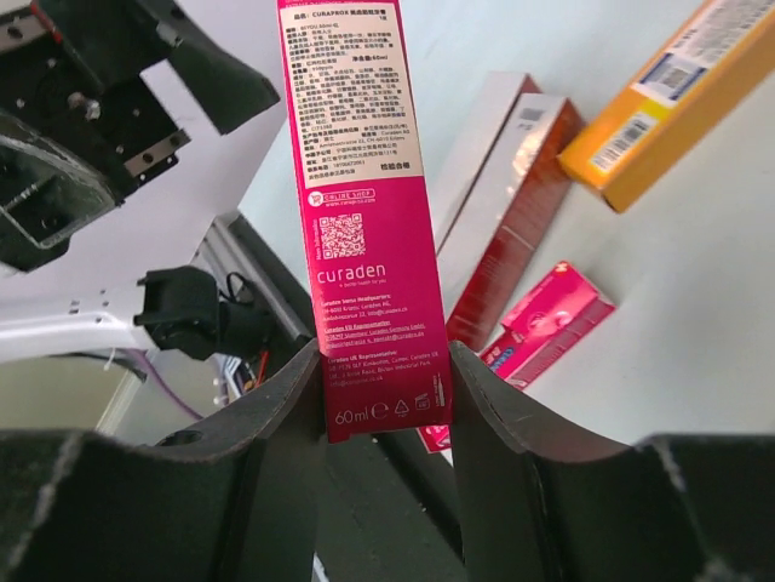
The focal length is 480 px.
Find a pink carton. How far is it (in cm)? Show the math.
Location: (563, 308)
Edge pixels: (519, 303), (565, 351)
Apparent size = sqrt((565 - 519)**2 + (351 - 303)**2) = 66 px
Real size ~ 4.6 cm
Distance from the camera = focal length * real size / apparent size = 480 * 4.6 / 66 = 33.5 cm
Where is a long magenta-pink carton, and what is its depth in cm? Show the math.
Location: (351, 108)
Edge pixels: (302, 221), (427, 206)
Apparent size = sqrt((427 - 302)**2 + (221 - 206)**2) = 126 px
Real size ~ 3.5 cm
Distance from the camera = focal length * real size / apparent size = 480 * 3.5 / 126 = 13.3 cm
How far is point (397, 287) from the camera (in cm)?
13.1
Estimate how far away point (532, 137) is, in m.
0.340
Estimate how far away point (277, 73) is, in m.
0.751
